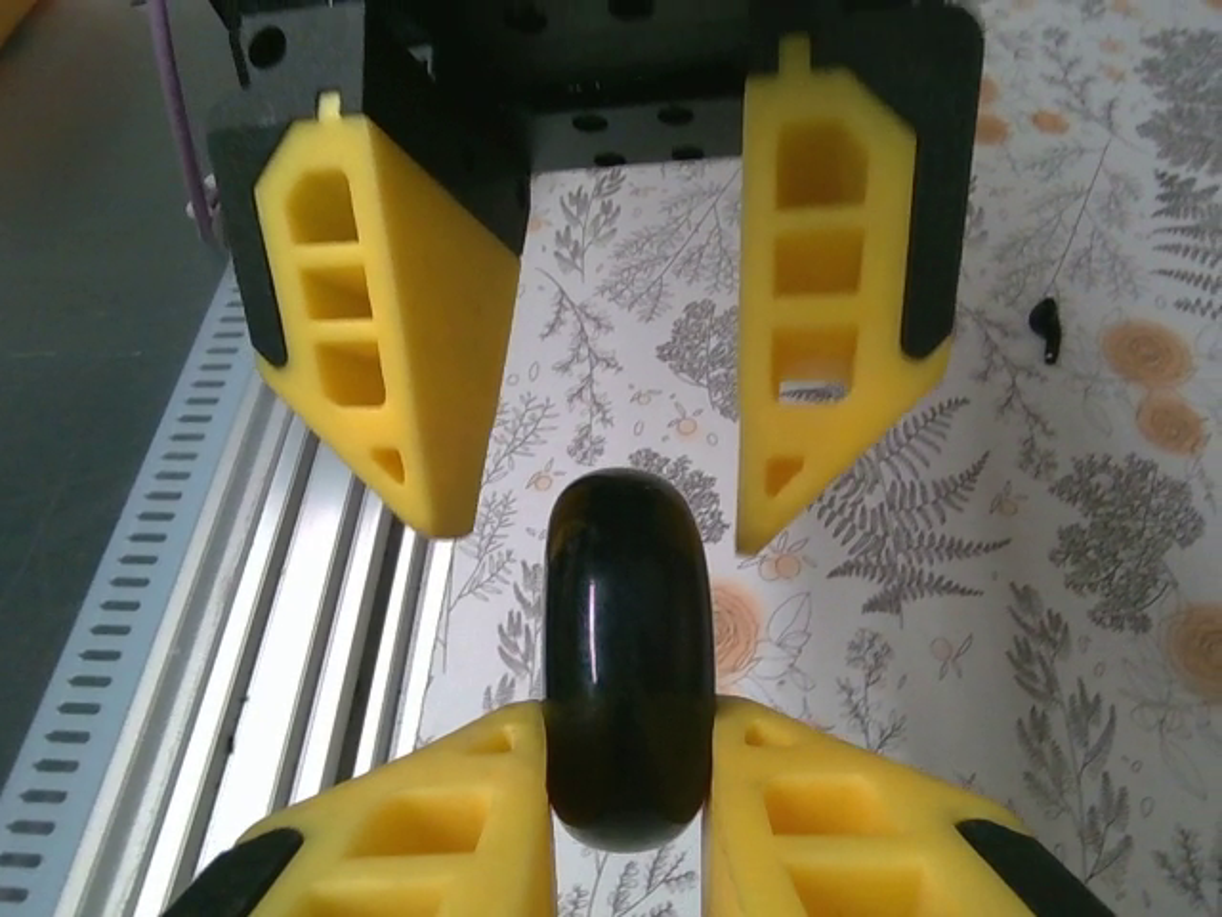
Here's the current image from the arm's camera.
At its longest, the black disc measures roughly 45 mm.
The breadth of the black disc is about 20 mm.
